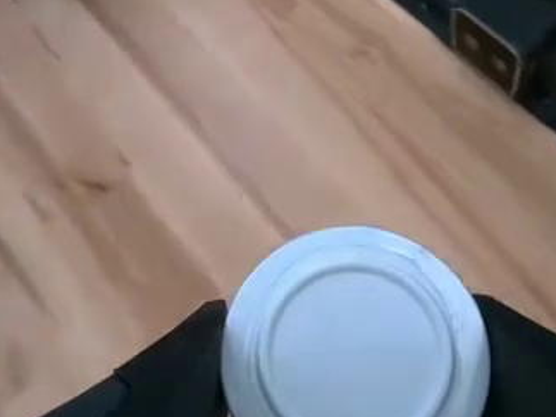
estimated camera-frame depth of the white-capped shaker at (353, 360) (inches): 3
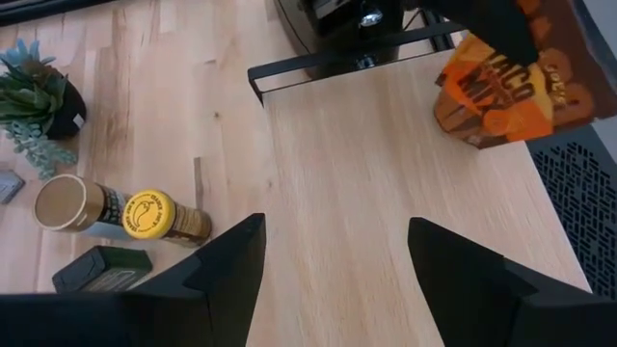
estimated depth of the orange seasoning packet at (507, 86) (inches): 7
